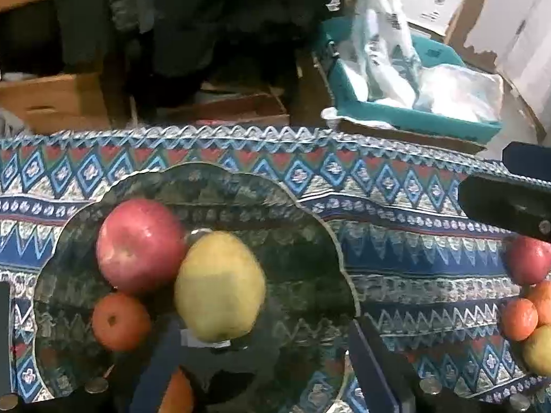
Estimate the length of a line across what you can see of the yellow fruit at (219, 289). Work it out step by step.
True size ≈ 7.3 cm
Edges: (191, 246), (247, 332)
Apparent size = √((247 − 191)² + (332 − 246)²) = 103 px
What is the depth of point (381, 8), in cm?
38.9
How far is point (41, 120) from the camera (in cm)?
66.8
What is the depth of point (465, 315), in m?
0.294
